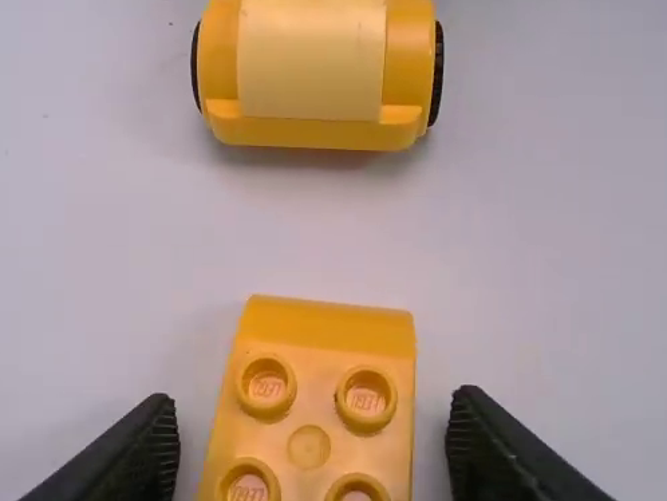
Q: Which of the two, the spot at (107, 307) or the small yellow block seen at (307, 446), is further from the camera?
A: spot at (107, 307)
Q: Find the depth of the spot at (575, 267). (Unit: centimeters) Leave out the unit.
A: 12.2
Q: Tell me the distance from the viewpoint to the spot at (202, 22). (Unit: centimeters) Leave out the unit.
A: 11.9
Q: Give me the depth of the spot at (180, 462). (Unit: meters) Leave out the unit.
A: 0.099
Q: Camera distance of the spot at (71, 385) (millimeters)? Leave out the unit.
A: 106
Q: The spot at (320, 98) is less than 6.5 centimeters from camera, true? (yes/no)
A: no
